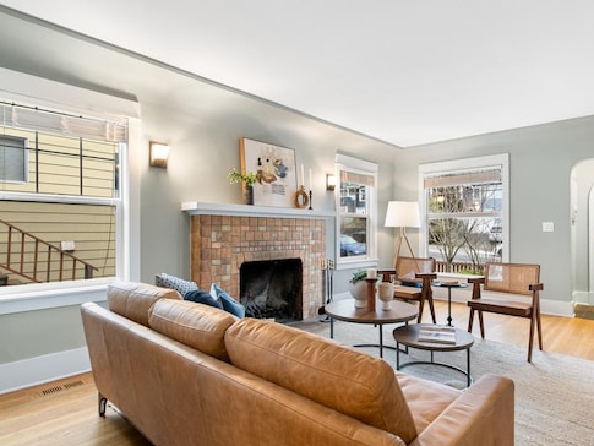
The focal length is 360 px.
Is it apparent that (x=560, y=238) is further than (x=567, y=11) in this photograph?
Yes

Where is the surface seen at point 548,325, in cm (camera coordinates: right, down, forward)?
(295, 120, 388)

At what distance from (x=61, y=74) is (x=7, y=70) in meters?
0.31

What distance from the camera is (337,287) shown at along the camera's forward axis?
505 centimetres

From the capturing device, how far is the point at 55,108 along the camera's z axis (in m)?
2.86

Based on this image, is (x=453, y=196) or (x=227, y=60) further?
(x=453, y=196)

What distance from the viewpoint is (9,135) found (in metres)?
2.78

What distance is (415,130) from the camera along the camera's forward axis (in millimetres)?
4859

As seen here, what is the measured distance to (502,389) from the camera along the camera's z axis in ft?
3.85

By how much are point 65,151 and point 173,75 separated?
1.06 meters

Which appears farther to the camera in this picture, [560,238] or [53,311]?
[560,238]

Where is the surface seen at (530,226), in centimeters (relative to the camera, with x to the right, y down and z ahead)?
(319, 4, 455)

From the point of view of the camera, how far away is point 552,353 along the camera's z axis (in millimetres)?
2959

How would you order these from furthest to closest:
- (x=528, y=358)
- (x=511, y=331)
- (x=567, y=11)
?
(x=511, y=331) → (x=528, y=358) → (x=567, y=11)

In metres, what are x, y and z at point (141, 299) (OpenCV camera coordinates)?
(-0.78, 0.39, 1.90)

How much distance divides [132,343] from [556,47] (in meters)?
3.42

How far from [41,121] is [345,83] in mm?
2462

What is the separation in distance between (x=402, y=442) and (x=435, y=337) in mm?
1697

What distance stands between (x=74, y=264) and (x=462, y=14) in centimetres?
345

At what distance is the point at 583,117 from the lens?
4.06 meters

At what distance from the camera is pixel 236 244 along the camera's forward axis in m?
3.74

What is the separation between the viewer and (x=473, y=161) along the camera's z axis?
5.11 metres

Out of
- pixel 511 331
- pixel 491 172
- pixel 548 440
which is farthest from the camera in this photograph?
pixel 491 172
